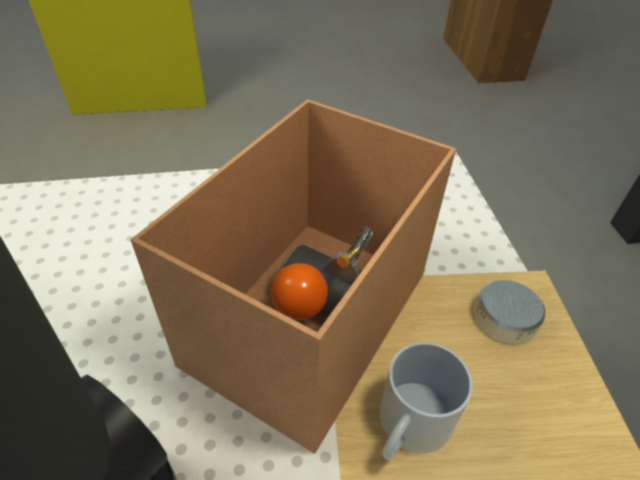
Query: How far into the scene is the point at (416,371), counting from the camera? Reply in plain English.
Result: I'd say 56.4 centimeters.
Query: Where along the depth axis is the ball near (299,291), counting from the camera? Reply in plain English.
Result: 54.5 centimeters.
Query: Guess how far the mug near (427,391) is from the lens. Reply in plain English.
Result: It's roughly 57.7 centimeters from the lens.
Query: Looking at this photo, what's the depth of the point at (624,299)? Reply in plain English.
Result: I'd estimate 154.7 centimeters.
